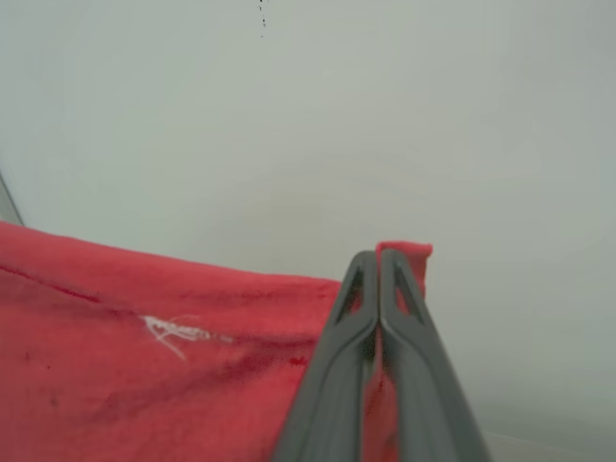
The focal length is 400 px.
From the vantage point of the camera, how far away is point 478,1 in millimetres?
447

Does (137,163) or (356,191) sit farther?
(137,163)

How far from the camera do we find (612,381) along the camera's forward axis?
1.727 feet

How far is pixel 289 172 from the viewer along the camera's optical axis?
2.160 ft

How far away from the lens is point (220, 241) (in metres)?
0.791

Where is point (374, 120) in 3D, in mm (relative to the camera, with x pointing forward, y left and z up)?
(559, -93, 156)

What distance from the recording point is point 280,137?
0.642 meters

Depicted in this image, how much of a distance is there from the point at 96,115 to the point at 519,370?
878 mm

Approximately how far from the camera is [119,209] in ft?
2.930

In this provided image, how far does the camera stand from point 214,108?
0.679 m

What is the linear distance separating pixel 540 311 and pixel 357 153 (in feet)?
1.180

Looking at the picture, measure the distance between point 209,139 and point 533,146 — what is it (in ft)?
1.674

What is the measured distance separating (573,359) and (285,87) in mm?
599

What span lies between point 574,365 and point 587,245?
201mm

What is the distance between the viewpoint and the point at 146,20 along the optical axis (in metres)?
0.677

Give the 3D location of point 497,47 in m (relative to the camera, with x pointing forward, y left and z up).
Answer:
(0.452, -0.227, 0.222)

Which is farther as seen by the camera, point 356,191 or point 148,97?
point 148,97

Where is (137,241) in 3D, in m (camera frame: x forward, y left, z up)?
(0.906, 0.356, -0.023)

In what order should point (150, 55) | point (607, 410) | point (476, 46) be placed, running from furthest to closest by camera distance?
point (150, 55) > point (607, 410) > point (476, 46)

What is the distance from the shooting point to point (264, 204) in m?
0.706

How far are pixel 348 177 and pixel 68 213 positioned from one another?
70.9 cm

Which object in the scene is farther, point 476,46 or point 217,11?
point 217,11

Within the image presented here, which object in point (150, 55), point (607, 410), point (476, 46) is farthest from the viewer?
point (150, 55)
